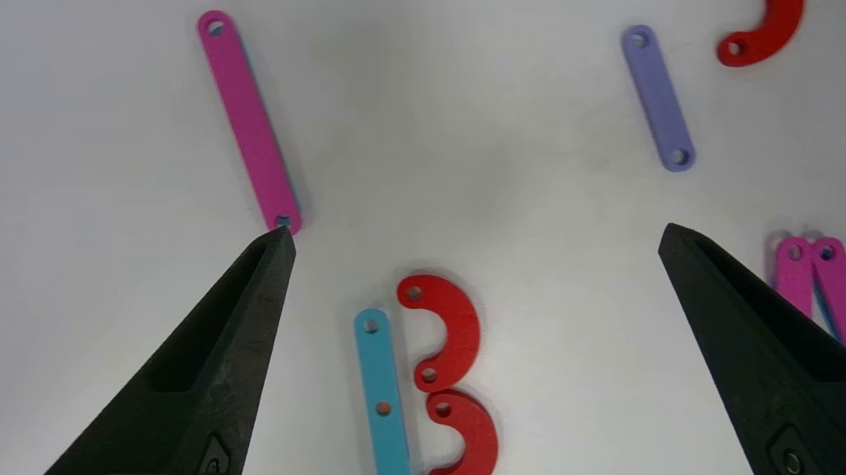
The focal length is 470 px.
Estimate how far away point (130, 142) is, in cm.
27.8
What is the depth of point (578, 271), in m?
0.285
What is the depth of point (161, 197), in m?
0.281
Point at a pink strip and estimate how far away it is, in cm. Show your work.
Position in the image: (227, 57)
Edge pixels: (233, 129), (266, 117)
Span in pixels = sqrt((266 - 233)**2 + (129 - 117)**2) = 35 px
Real span ~ 2.0 cm
Distance from the camera = focal length * real span / span in pixels = 470 * 2.0 / 35 = 26.9 cm
